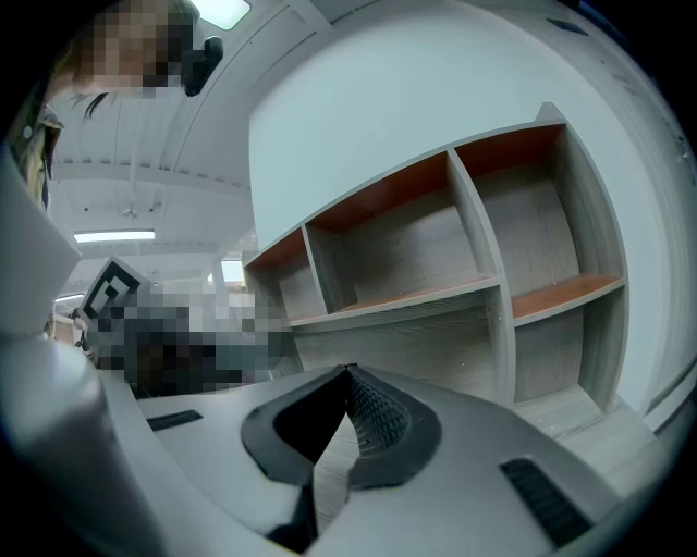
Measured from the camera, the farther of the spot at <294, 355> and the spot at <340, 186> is the spot at <294, 355>.
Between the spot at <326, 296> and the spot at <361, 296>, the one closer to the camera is the spot at <326, 296>.
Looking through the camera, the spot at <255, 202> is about 64.3 cm away.
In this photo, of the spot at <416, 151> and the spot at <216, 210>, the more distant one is the spot at <216, 210>.
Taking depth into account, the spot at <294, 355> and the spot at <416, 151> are 73.2 cm apart.
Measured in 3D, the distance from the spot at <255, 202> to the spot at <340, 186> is 46.7 cm.
